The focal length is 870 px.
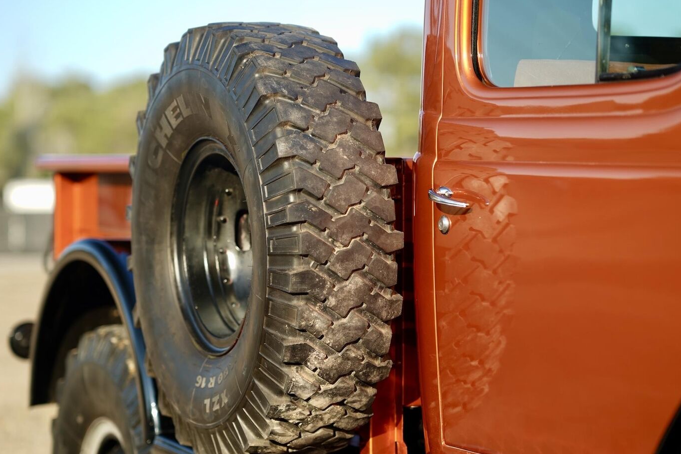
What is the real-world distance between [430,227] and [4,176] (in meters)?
59.2

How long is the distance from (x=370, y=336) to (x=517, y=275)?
420 millimetres

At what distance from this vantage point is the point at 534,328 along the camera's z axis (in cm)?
190

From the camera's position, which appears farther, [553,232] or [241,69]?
[241,69]

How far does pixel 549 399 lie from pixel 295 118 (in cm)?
89

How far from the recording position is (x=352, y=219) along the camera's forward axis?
2.15 m

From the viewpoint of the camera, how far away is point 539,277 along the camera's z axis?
1.89 metres

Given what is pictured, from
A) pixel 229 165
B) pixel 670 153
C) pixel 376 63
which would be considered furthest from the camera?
pixel 376 63

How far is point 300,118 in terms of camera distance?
216cm

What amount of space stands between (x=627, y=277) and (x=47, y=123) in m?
66.7

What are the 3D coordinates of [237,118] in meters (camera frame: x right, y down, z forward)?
(-0.26, -0.28, 2.25)

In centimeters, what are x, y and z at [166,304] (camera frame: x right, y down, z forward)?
(-54, 24, 270)

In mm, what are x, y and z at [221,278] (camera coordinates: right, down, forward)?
(-370, 159, 2706)

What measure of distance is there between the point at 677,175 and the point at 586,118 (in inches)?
10.5

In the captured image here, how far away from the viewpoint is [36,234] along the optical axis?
27632 millimetres

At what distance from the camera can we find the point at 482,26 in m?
2.21

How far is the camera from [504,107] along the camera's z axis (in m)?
2.06

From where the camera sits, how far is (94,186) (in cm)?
393

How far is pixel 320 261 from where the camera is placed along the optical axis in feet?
6.92

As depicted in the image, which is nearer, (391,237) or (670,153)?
(670,153)

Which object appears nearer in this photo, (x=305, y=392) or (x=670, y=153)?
(x=670, y=153)

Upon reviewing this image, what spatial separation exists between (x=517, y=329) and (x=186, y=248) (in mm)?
1176

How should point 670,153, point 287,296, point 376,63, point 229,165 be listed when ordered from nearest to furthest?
point 670,153, point 287,296, point 229,165, point 376,63
